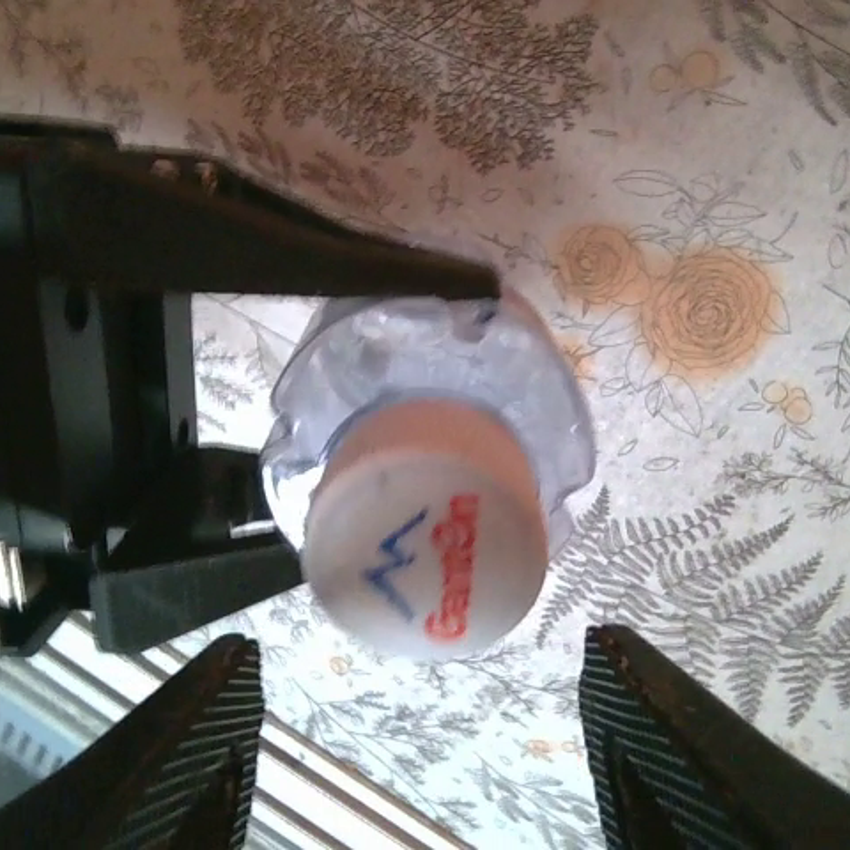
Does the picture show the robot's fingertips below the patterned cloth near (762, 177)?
yes
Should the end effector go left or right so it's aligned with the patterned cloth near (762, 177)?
right
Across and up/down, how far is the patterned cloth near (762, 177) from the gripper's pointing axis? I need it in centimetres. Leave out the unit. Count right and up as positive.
[11.2, 4.5]
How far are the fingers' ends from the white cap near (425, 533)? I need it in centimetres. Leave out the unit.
2.4
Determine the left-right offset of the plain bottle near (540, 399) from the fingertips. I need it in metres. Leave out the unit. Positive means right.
0.018
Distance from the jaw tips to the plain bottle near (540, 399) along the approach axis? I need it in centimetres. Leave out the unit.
2.7
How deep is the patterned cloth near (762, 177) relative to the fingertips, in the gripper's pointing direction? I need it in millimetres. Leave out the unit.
166
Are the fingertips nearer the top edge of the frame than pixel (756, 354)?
no
